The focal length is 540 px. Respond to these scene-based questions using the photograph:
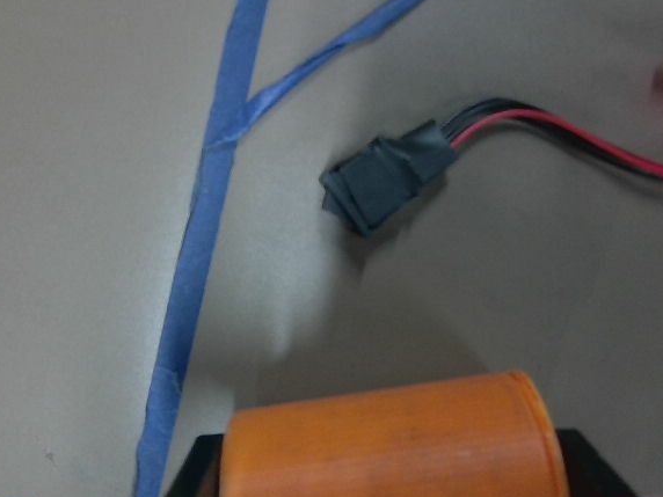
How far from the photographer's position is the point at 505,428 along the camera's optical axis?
0.412 feet

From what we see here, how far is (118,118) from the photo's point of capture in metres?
0.161

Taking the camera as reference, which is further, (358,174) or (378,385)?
(378,385)

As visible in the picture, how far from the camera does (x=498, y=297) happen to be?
0.532 feet

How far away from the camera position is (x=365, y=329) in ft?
0.538

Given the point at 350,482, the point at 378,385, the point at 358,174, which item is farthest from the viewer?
the point at 378,385

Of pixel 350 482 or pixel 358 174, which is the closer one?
pixel 350 482

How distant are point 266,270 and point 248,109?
0.158 feet

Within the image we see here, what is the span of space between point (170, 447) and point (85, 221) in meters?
0.075

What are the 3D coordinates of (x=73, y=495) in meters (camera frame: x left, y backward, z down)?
(0.082, -0.171, 0.078)

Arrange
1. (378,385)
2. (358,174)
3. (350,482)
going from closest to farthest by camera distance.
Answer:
(350,482) → (358,174) → (378,385)

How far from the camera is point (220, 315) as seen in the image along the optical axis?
0.165 meters

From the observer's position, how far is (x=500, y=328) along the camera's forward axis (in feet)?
0.535

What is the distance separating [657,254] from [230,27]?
0.144m

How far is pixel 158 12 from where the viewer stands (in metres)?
0.158

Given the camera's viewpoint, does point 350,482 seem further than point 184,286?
No

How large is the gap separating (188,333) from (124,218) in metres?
0.040

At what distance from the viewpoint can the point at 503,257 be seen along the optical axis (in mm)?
161

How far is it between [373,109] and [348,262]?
4.6 cm

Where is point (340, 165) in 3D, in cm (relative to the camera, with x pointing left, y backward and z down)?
(-0.2, -14.9, -2.3)

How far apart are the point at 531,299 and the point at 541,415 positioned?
4.4 cm

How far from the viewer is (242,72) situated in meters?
0.159

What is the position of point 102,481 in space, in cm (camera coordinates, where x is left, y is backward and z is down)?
(7.2, -17.0, 7.3)
